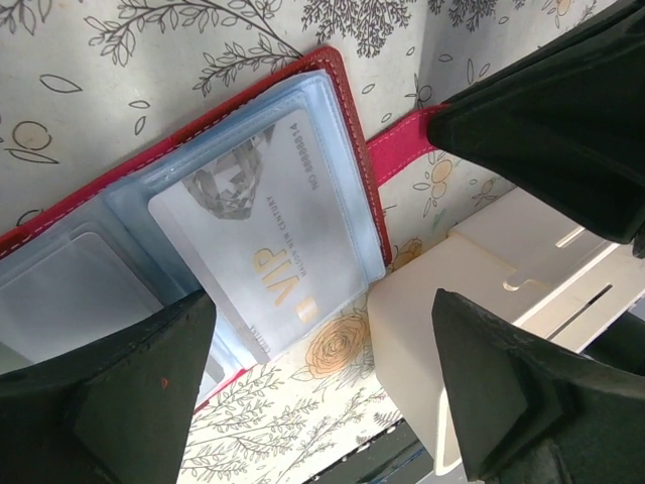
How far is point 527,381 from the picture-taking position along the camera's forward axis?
7.9cm

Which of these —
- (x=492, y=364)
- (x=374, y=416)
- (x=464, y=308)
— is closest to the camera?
(x=492, y=364)

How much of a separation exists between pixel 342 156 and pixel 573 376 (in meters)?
0.098

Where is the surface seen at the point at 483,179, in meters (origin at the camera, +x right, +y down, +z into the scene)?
(0.083, -0.032, 0.221)

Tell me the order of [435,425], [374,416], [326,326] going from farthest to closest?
[374,416], [326,326], [435,425]

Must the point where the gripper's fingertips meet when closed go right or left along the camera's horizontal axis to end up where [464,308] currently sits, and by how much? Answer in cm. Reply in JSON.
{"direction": "right", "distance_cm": 3.9}

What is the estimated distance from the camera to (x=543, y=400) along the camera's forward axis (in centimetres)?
7.2

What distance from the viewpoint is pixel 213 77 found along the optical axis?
0.397 ft

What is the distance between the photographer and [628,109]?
0.122 m

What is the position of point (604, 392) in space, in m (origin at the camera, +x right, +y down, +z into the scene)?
(0.040, 0.021, 0.060)

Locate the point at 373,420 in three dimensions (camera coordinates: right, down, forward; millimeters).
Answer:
(34, 120, 287)

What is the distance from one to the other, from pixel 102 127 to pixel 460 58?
5.22 inches

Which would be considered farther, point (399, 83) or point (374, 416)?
point (374, 416)

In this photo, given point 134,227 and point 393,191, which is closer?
point 134,227

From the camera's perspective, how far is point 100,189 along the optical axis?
11.6cm

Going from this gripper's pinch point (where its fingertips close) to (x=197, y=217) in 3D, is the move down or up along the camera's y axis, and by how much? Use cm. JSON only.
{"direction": "up", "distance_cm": 2.8}

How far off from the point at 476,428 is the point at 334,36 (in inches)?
4.68

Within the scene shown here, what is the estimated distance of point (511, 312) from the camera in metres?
0.175

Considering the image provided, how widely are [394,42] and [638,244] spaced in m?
0.103

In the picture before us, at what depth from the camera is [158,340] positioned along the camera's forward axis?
10.0 cm

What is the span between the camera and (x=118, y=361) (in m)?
0.084

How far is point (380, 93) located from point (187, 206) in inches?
3.15

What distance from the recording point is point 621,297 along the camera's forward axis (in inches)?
10.79

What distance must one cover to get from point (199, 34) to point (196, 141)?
2.7 cm

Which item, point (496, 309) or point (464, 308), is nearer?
point (464, 308)

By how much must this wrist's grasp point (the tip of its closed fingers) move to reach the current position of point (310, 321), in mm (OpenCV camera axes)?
(-6, 12, 28)

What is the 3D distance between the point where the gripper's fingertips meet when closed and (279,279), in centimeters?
1.9
